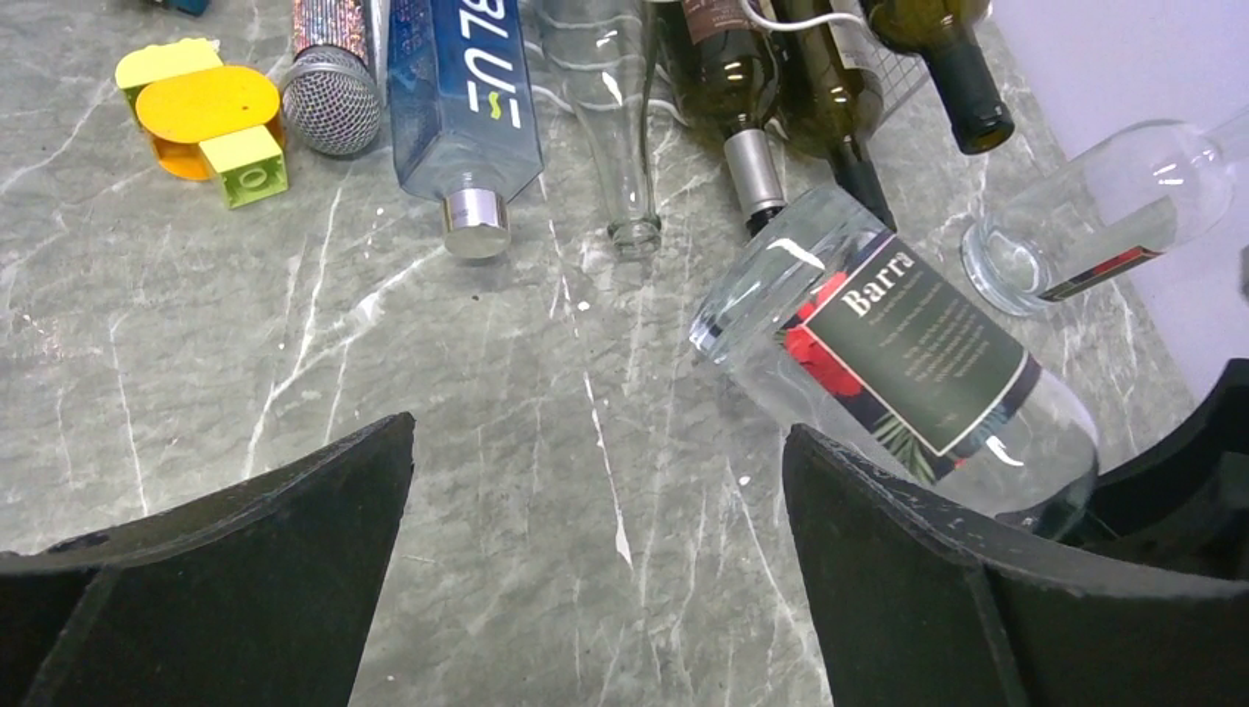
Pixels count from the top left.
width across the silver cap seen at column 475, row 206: 30 millimetres
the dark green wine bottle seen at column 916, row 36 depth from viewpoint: 381 millimetres
